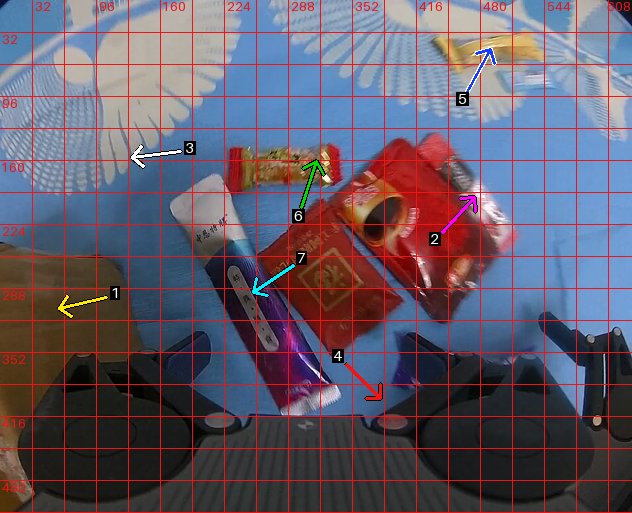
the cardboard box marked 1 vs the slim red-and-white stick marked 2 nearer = The cardboard box
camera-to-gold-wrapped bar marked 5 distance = 0.170 metres
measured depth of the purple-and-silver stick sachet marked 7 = 0.168 metres
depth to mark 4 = 0.176 metres
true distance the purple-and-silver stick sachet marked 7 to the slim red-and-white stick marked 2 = 0.165 metres
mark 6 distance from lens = 0.176 metres
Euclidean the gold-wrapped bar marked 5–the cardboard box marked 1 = 0.361 metres
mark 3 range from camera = 0.177 metres
